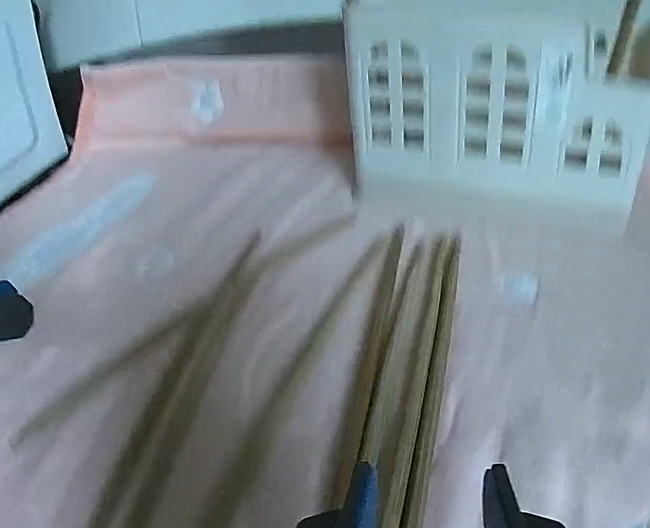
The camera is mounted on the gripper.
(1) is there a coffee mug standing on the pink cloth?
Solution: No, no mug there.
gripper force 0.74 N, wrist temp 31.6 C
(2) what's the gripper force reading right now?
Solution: 0.74 N
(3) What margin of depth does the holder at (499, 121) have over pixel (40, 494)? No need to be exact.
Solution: 0.09 m
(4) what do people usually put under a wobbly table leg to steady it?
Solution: A folded piece of paper or card.
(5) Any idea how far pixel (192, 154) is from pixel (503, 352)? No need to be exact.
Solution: 0.38 m
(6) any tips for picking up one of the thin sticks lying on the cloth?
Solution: Grip across its middle, close gently.
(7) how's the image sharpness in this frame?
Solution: Soft and blurry.
